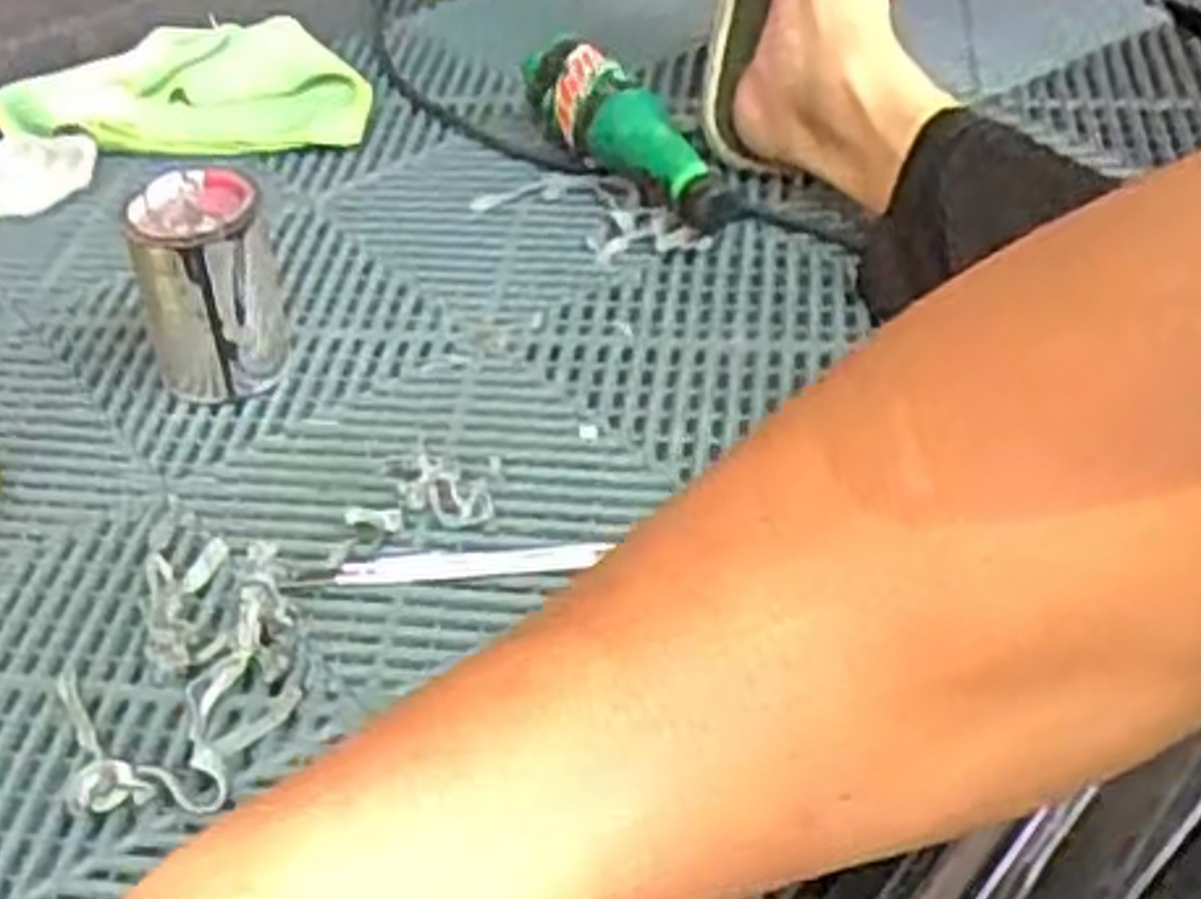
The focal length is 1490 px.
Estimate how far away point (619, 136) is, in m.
0.877
